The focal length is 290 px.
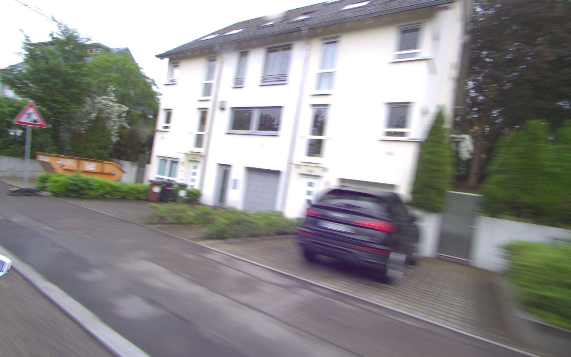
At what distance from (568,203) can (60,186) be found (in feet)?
50.7

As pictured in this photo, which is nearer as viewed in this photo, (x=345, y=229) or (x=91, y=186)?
(x=345, y=229)

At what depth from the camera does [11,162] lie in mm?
14767

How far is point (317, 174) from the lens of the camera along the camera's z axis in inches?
470

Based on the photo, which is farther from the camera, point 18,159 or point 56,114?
point 56,114

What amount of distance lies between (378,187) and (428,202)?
6.50ft

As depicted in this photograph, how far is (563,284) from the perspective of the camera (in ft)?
11.3

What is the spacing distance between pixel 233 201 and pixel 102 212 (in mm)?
6539

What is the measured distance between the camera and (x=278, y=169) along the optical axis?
13021 millimetres

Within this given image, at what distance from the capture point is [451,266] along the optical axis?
27.8ft

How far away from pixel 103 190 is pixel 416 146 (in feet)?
38.2

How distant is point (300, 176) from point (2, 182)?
42.7ft

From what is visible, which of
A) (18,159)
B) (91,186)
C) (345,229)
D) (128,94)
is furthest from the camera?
(128,94)

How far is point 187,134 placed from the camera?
16613 mm

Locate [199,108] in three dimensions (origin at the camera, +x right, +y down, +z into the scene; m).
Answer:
(-4.88, -4.16, 16.31)

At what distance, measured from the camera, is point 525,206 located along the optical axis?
319 inches

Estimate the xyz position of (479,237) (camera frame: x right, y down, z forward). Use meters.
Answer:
(5.81, 1.47, 8.82)

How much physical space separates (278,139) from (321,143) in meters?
1.95

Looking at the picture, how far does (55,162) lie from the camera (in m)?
13.7

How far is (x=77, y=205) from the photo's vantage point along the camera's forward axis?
8.98 meters

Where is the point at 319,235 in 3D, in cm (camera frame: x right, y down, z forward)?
(60, 85, 530)

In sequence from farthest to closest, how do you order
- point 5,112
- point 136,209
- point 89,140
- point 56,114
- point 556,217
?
point 89,140, point 56,114, point 5,112, point 136,209, point 556,217

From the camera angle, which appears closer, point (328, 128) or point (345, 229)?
point (345, 229)
